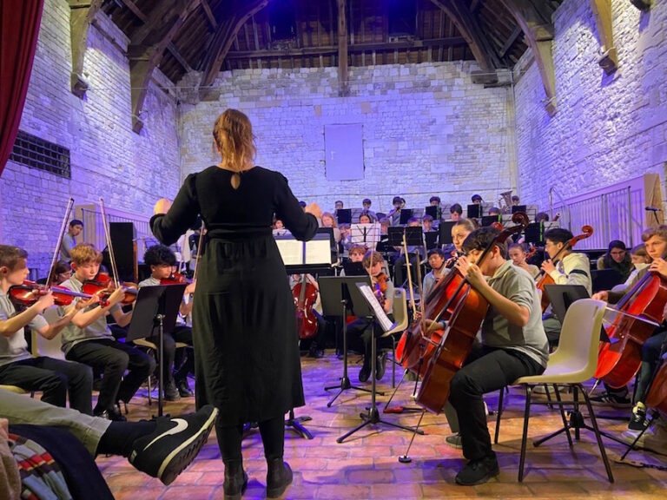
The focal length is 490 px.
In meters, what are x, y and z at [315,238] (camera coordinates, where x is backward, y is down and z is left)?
(-4.30, -0.10, 0.16)

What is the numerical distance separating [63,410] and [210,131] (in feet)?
44.9

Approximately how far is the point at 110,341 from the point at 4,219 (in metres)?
4.92

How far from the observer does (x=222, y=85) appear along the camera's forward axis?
588 inches

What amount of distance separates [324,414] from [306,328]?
6.48ft

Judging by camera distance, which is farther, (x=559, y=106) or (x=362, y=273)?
(x=559, y=106)

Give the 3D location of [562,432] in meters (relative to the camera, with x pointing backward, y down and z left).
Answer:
(-3.07, 1.14, -1.43)

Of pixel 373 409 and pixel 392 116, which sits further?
pixel 392 116

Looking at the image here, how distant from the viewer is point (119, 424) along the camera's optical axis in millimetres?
1767

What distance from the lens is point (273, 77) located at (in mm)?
14961

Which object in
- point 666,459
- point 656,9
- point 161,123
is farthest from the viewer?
point 161,123

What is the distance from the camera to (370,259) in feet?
16.7

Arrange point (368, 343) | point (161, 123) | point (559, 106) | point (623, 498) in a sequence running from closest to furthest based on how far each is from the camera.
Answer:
point (623, 498) < point (368, 343) < point (559, 106) < point (161, 123)

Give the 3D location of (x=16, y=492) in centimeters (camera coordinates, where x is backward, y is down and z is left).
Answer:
(-119, 59, 77)

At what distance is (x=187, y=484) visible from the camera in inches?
101

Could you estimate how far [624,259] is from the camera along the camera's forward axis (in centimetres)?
581

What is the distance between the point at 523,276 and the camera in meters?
2.68

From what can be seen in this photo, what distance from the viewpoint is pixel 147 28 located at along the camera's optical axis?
1158 centimetres

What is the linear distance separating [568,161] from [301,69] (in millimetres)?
8169

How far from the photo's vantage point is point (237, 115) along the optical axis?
84.5 inches

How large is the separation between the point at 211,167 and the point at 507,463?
7.28 feet

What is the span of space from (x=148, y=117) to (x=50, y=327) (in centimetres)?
1084

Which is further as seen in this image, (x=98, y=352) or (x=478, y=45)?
(x=478, y=45)
